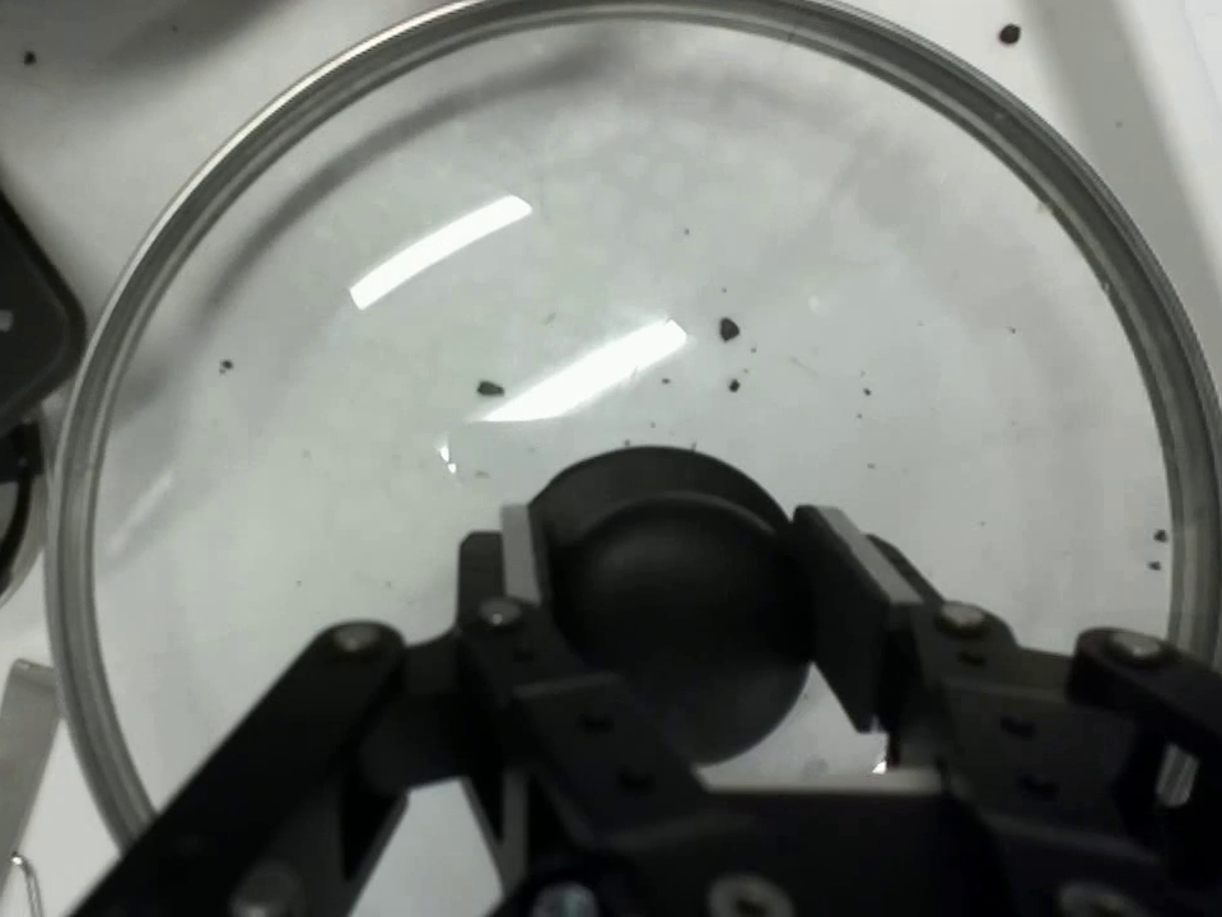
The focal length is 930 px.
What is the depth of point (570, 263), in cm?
24.2
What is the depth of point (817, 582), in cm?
15.9
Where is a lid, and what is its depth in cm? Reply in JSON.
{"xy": [602, 224], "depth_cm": 24.1}
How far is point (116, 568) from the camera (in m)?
0.25
